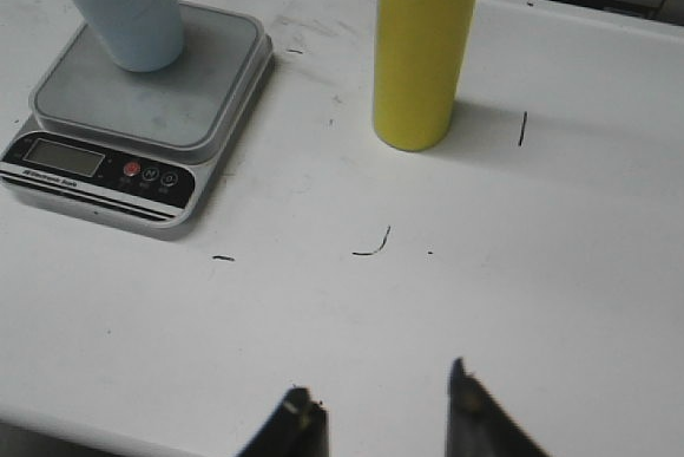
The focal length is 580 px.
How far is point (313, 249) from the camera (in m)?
0.42
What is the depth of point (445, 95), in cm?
41.5
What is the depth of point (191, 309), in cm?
39.2
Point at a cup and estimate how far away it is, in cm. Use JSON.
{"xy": [420, 38], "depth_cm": 34.4}
